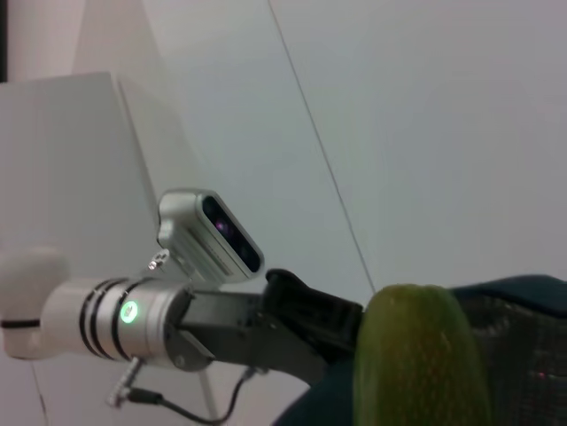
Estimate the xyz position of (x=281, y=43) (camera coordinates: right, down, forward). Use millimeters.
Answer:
(-10, -203, 637)

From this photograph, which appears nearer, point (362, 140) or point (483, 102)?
point (483, 102)

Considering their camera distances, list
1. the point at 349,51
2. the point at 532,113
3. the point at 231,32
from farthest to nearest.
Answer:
1. the point at 231,32
2. the point at 349,51
3. the point at 532,113

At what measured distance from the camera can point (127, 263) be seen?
1274mm

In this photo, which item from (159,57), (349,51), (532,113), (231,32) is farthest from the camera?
(159,57)

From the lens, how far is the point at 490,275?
453 millimetres

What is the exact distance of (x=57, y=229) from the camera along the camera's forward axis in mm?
1251

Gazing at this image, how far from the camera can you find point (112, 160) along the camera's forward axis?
1.304m

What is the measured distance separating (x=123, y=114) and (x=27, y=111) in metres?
0.220

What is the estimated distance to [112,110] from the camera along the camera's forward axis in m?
1.324

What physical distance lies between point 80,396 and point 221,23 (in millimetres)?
858

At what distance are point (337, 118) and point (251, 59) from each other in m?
0.191

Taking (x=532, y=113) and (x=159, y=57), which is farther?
(x=159, y=57)

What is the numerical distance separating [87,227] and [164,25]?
0.556 metres

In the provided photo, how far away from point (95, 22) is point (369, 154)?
3.291 feet

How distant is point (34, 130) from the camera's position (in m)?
1.279

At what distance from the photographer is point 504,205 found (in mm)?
429

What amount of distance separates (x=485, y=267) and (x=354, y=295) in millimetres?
191

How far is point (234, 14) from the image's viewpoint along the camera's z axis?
2.348ft

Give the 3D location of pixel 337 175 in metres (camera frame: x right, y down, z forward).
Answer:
(0.054, -0.044, 0.599)

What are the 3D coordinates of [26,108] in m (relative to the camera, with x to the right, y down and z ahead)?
(-0.624, -0.252, 1.284)

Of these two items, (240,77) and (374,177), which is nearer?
(374,177)

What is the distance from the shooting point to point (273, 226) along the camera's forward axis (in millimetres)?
748
